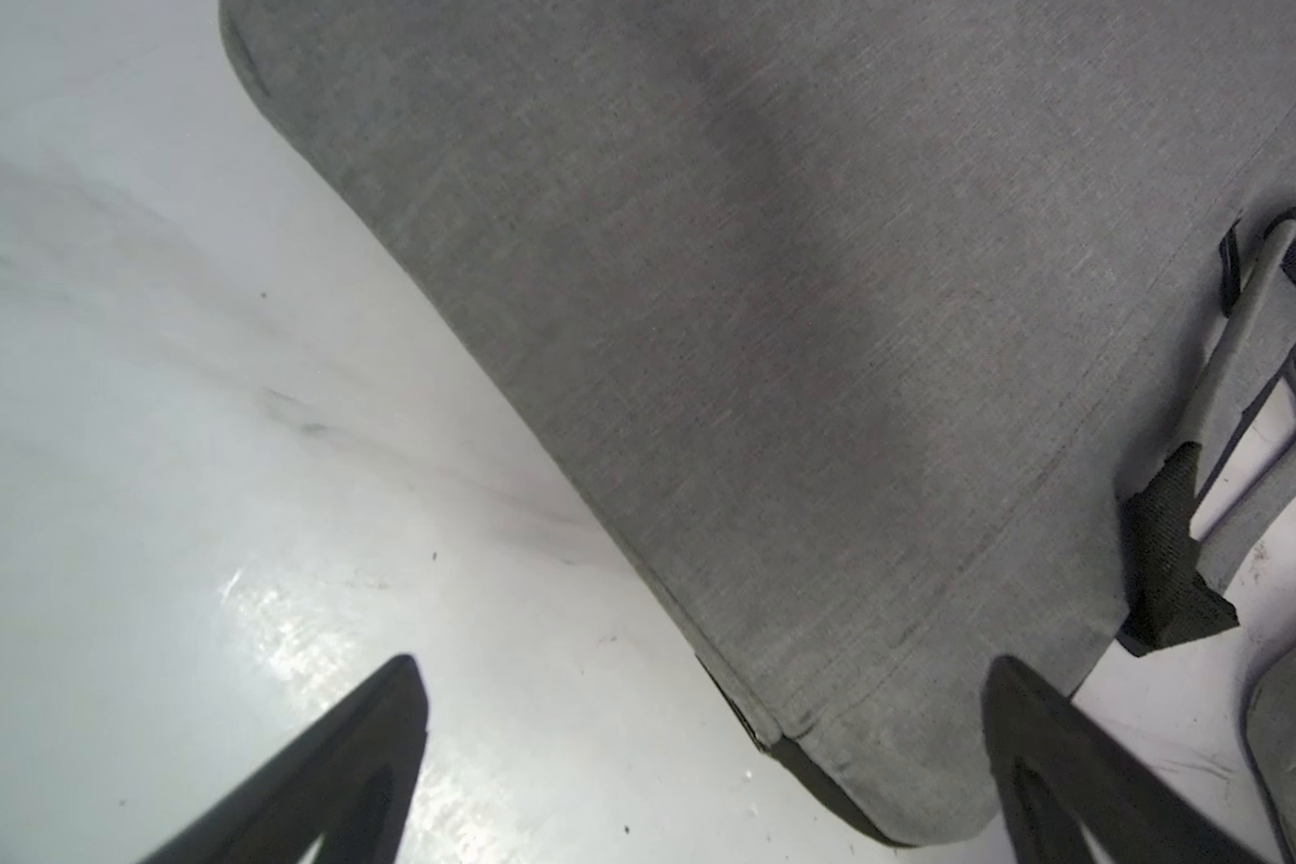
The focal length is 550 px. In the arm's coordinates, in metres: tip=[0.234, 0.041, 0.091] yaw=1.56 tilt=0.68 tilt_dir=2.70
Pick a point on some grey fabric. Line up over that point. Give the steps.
Grey fabric: at (803, 172)
Where the gripper would land: (634, 588)
Gap right in the picture ~ 0.035 m
Gap up in the picture ~ 0.107 m
Picture right, in the arm's axes = (cos(yaw), sin(yaw)) = (cos(1.56), sin(1.56)) = (0.011, 1.000)
Picture up, in the arm's axes = (-sin(yaw), cos(yaw)) = (-1.000, 0.011)
Move = gap right * picture right + gap up * picture up = 0.035 * (0.011, 1.000) + 0.107 * (-1.000, 0.011) = (-0.107, 0.036) m
Target = tip + move = (0.234, 0.041) + (-0.107, 0.036) = (0.127, 0.077) m
Length of the move = sqrt((-0.107)**2 + 0.036**2) = 0.113 m
Lined up before the move (within 0.02 m)? 0.113 >= 0.02, so no
